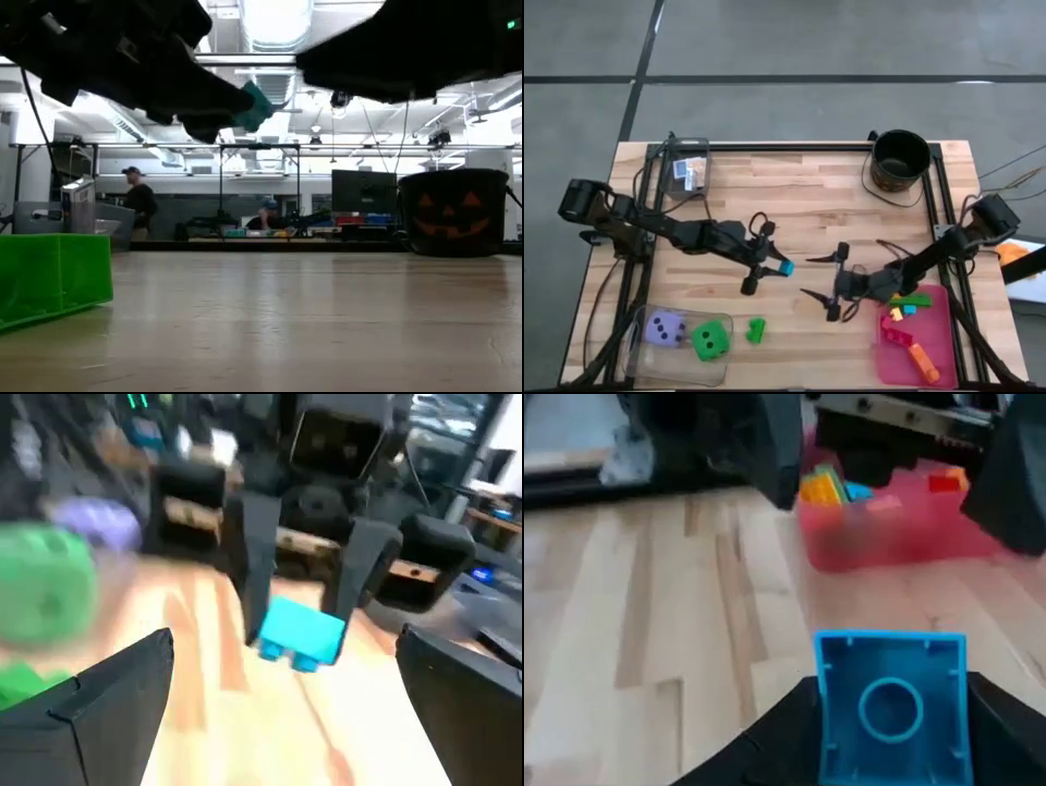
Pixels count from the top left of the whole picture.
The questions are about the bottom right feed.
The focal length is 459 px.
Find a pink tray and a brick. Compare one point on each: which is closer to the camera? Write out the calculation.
Pink tray: pixel (929, 518), depth ≈ 36.3 cm
Brick: pixel (894, 710), depth ≈ 8.7 cm
Compare the depths: 8.7 < 36.3
Closer: brick
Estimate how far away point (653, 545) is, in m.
0.417
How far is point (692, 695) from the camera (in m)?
0.284
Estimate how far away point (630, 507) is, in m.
0.475
